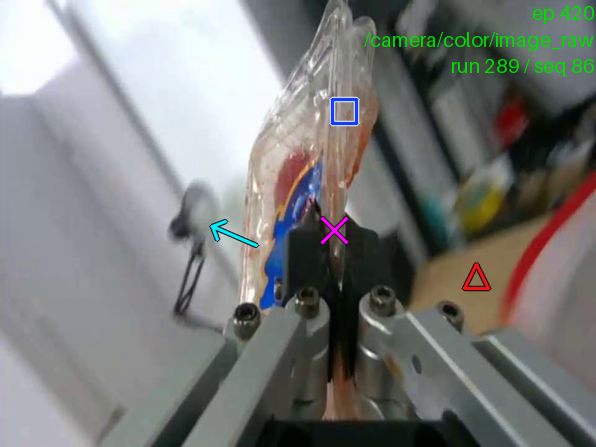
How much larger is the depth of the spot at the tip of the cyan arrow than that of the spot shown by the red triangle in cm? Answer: 27.3 centimetres
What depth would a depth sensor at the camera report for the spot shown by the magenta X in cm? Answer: 11.8 centimetres
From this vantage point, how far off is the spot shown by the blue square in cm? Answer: 12.8 centimetres
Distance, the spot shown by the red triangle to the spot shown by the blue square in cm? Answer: 59.9 centimetres
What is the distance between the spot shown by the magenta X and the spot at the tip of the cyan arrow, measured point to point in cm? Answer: 80.9 centimetres
